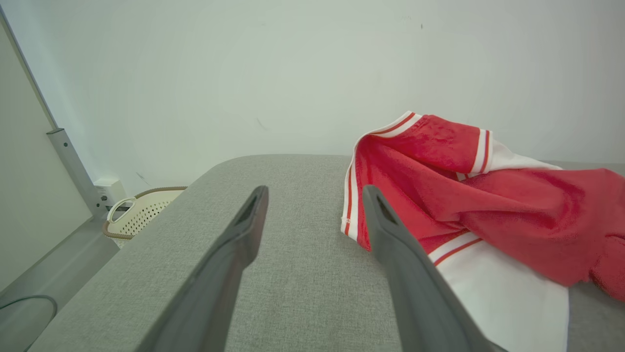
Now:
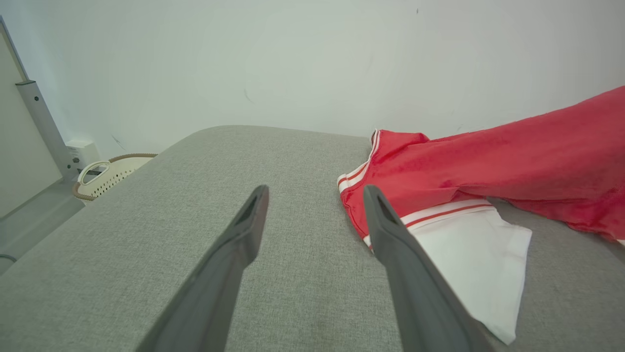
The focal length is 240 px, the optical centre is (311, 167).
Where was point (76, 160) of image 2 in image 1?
[104, 198]
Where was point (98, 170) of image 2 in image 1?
[126, 205]
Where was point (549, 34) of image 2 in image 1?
[561, 33]
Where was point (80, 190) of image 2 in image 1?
[109, 229]
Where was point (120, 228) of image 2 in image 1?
[152, 277]
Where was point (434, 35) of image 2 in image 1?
[441, 47]
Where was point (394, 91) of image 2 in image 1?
[406, 106]
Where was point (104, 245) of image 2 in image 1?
[138, 296]
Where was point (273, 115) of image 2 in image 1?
[288, 140]
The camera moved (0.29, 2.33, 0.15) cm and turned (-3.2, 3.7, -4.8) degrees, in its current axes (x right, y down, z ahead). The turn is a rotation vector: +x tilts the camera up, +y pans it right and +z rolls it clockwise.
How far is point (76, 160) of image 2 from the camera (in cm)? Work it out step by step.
Match in image 1: (104, 198)
Lens distortion: too large to triangulate
Estimated depth ≈ 71.9 cm
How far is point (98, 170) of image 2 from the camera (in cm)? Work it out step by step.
Match in image 1: (126, 205)
Lens distortion: too large to triangulate
Estimated depth ≈ 65.8 cm
